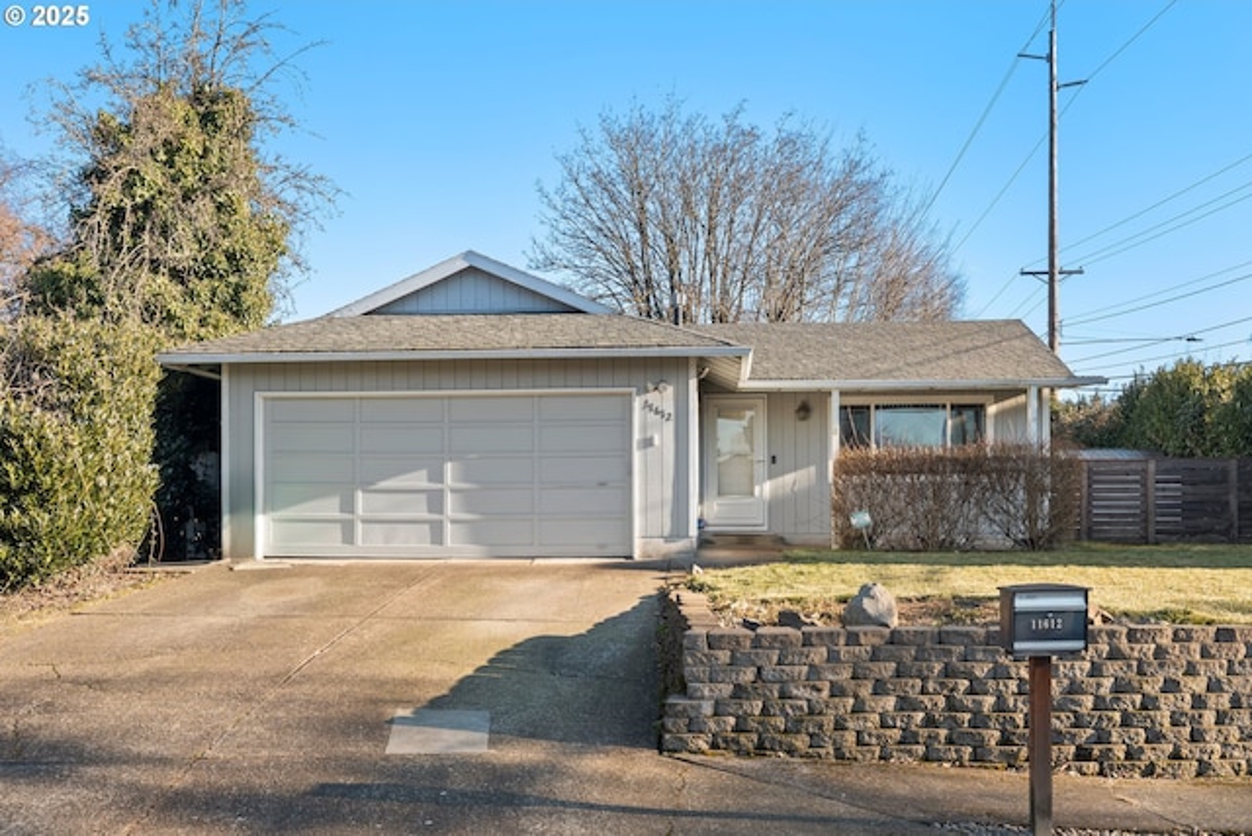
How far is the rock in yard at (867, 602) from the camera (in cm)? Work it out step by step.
Endpoints: (843, 612), (898, 612)
Physical span ≈ 33.1 cm
Apparent span = 898 - 843 = 55 px
Focal length ≈ 860 px
Distance = focal length * physical span / apparent span = 860 * 33.1 / 55 = 517.6 cm
